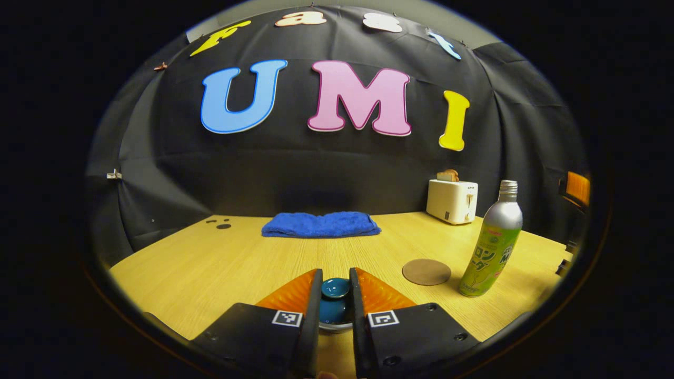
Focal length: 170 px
The estimated depth of the white toaster at column 452, row 200 from the camera is 21 inches.
From the lens, the blue cup at column 333, row 311 is about 3 inches away.
The spot at pixel column 279, row 295 sits 3 inches from the camera.
Judging by eye, the wooden table at column 211, row 263 is 10 inches from the camera.
The distance between the lens and the round brown coaster at column 426, row 271 is 10 inches.
